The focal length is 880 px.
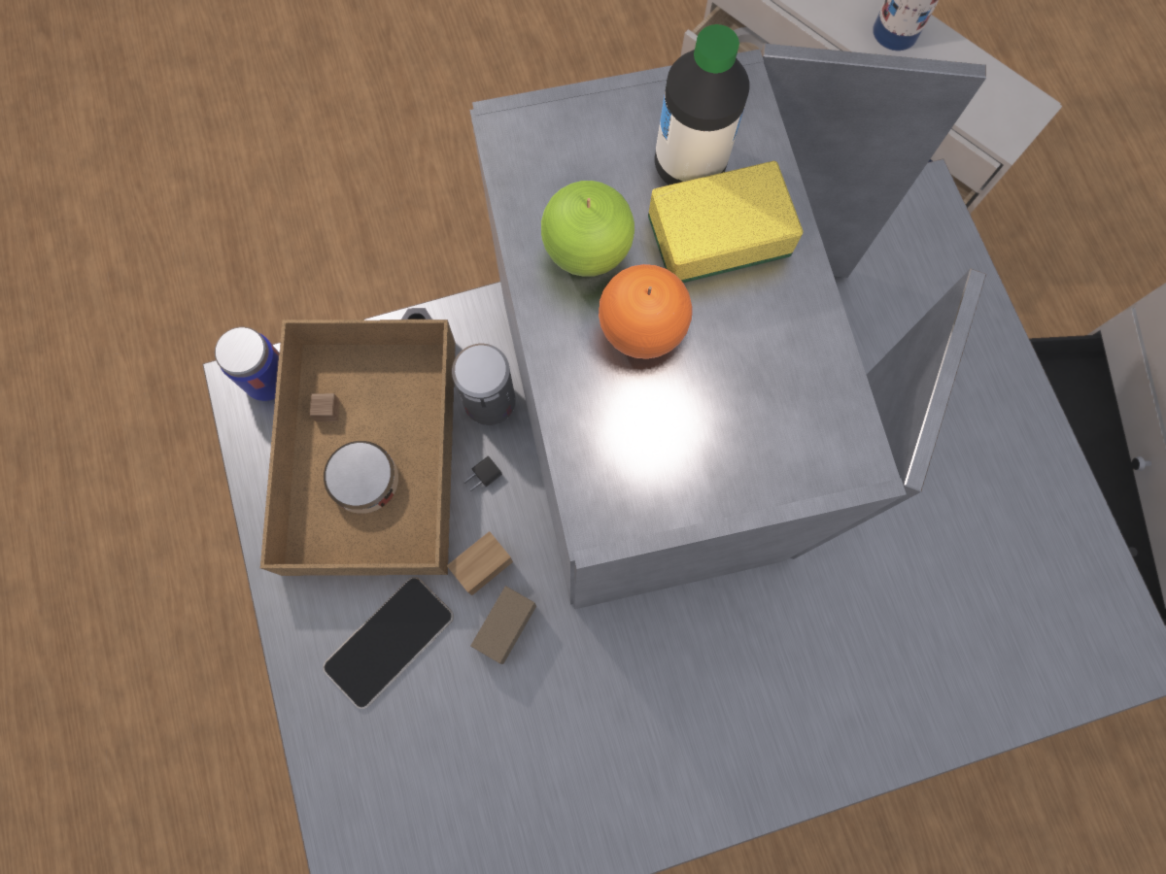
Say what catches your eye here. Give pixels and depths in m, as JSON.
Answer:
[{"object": "phone", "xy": [388, 642], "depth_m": 1.028}, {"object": "block", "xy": [480, 563], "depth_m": 1.018}]

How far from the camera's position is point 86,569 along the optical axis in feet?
6.252

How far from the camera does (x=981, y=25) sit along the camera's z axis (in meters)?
2.311

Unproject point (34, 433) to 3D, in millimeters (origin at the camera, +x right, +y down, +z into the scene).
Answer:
(-1242, -8, 1985)

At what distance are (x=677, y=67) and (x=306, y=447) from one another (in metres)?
0.675

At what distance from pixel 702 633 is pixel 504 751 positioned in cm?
26.7

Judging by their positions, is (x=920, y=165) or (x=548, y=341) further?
(x=920, y=165)

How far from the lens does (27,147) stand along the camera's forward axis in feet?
7.146

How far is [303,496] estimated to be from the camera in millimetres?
1078

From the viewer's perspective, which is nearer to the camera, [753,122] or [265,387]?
[753,122]

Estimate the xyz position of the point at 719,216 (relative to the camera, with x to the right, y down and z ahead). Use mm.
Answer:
(108, -175, 692)

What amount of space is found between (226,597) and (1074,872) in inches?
72.65

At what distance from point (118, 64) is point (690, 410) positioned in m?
2.216

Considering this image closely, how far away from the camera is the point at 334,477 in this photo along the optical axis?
1049 mm

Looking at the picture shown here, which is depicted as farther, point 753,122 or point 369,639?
point 369,639

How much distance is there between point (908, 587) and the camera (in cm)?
106.2

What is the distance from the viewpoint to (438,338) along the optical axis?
43.80 inches

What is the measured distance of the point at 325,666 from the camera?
3.347 feet
